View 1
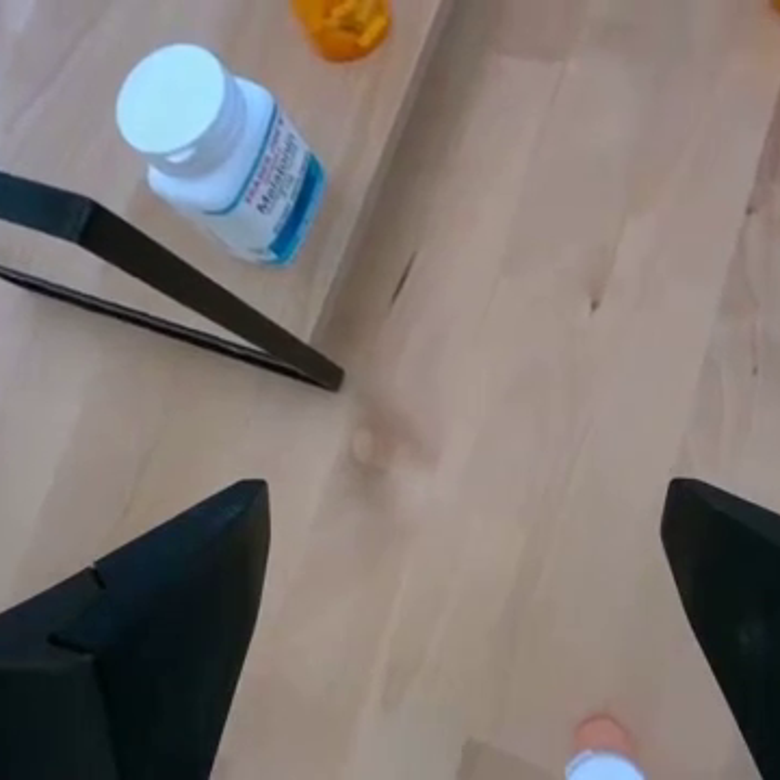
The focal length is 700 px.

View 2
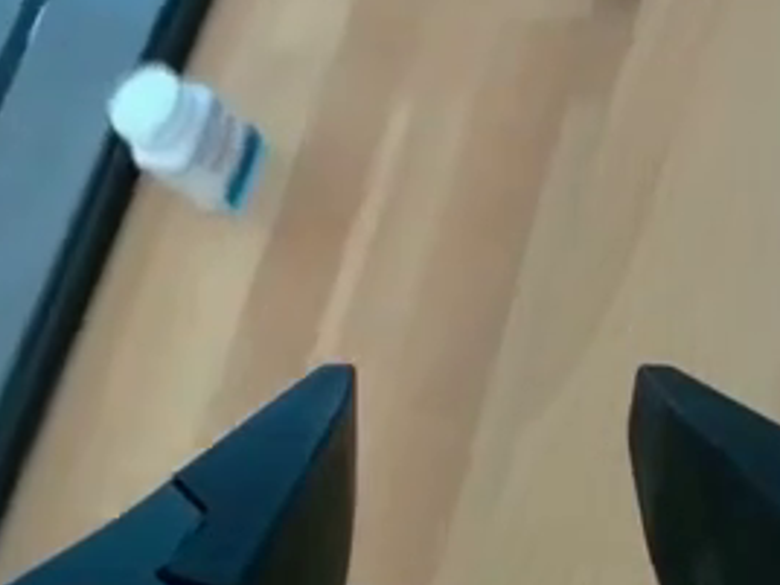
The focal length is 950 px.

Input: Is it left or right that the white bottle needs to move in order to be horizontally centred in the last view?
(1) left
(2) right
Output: (2)
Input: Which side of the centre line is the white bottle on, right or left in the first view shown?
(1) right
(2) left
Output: (2)
